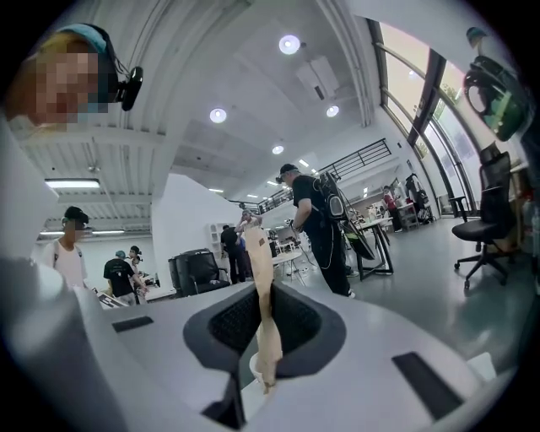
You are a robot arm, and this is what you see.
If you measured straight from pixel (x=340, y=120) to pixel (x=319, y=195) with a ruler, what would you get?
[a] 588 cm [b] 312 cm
[a]

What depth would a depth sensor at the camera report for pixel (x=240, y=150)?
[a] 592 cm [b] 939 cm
[a]

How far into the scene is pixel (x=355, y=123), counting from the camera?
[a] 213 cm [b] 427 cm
[b]

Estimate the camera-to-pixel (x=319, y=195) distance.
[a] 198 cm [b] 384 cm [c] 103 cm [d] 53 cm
[c]

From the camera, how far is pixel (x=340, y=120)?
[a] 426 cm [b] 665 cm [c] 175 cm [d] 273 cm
[a]

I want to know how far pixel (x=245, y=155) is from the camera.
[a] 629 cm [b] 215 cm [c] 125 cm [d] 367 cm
[a]

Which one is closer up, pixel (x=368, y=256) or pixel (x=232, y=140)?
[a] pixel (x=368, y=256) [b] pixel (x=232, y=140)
[a]

